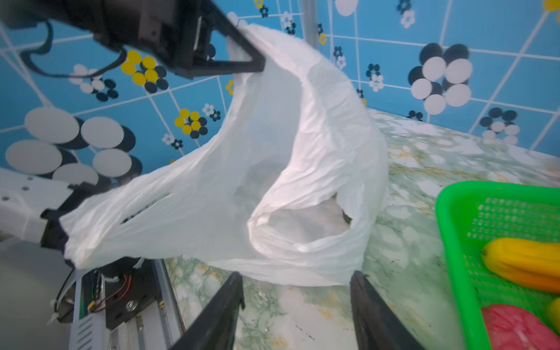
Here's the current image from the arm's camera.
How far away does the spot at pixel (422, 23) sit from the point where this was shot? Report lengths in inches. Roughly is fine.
20
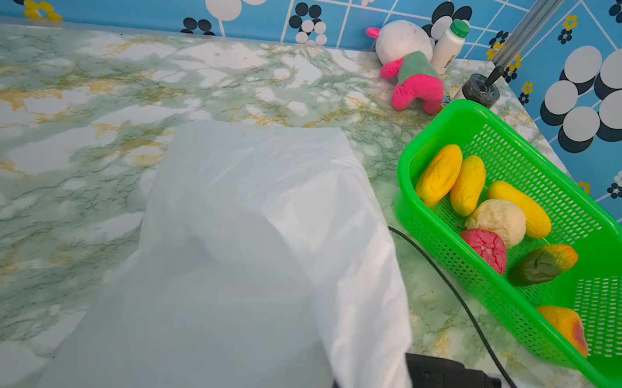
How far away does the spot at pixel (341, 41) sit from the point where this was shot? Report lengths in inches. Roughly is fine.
24
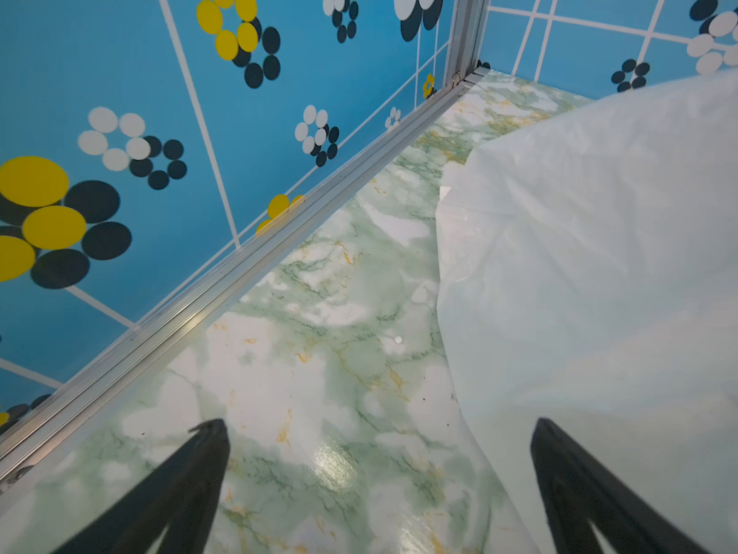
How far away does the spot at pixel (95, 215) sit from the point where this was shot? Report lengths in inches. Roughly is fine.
8
